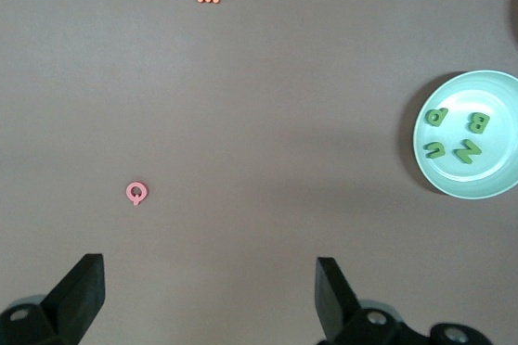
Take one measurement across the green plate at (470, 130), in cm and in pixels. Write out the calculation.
Actual size ~ 19.6 cm
Edge pixels: (470, 72), (470, 198)
Size in pixels = 198 - 72 = 126 px
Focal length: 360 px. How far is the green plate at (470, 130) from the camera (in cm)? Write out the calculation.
Distance = focal length * actual size / size in pixels = 360 * 19.6 / 126 = 56.0 cm
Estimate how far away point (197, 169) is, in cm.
58.0
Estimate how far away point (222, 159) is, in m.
0.578
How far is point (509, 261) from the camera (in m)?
0.599
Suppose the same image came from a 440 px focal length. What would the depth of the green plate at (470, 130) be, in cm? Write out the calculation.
Distance = focal length * actual size / size in pixels = 440 * 19.6 / 126 = 68.4 cm
